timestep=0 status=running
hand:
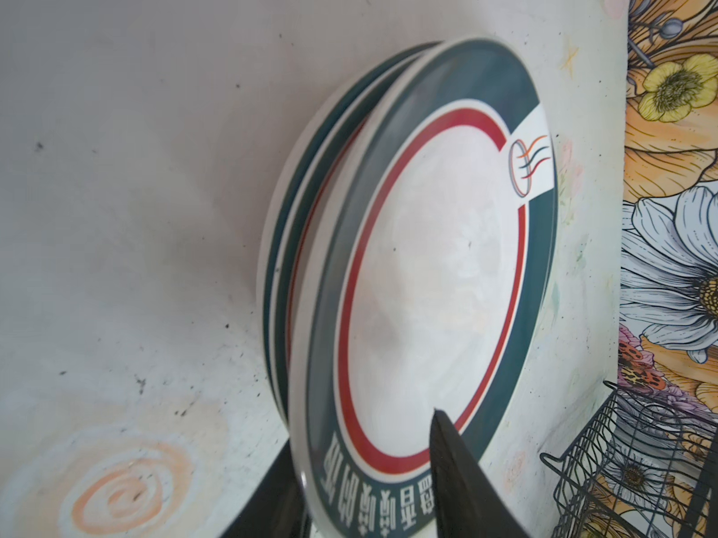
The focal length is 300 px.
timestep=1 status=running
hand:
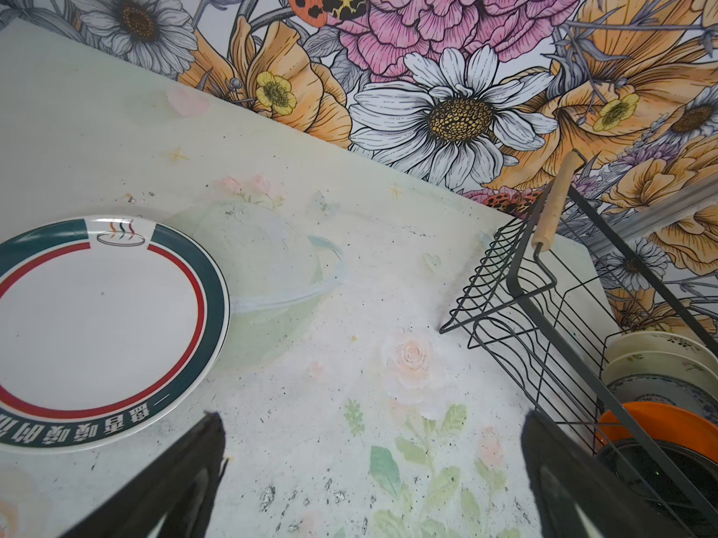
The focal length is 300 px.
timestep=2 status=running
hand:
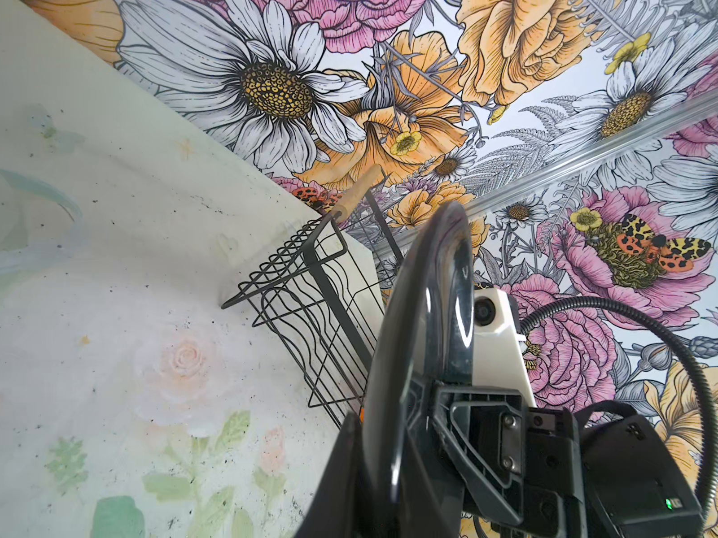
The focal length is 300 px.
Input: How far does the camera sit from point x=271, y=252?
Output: Around 20.1 inches.
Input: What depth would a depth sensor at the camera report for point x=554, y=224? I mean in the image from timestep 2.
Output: Maybe 29.3 inches.
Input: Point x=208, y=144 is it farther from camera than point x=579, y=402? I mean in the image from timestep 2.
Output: No
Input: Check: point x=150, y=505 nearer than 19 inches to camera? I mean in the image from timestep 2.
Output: Yes
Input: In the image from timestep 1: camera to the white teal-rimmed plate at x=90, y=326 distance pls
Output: About 10.3 inches.
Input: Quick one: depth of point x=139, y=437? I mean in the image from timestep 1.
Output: It's roughly 10.6 inches from the lens.
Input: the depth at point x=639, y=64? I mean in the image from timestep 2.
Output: It's about 20.8 inches away.
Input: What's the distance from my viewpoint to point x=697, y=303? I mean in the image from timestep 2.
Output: Looks like 23.0 inches.
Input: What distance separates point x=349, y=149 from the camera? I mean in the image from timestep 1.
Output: Estimated at 20.9 inches.
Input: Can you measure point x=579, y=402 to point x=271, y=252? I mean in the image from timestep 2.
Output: ~28.1 inches
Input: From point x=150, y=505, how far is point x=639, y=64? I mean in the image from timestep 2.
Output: They're about 36.3 inches apart.
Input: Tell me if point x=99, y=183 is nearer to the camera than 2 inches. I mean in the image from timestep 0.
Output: No
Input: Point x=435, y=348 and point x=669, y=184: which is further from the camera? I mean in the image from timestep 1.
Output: Point x=669, y=184 lies farther out.
